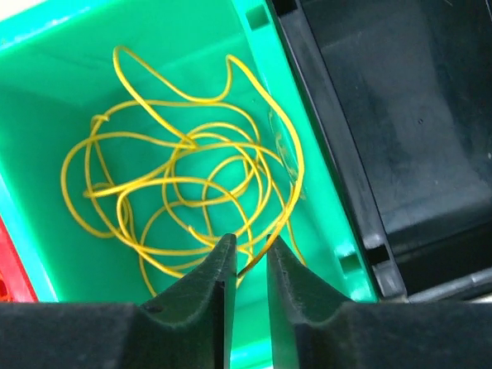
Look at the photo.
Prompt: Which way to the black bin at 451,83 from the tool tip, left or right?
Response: right

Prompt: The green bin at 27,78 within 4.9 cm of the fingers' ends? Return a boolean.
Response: false

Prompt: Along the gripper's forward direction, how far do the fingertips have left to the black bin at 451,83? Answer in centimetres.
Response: approximately 8.4 cm

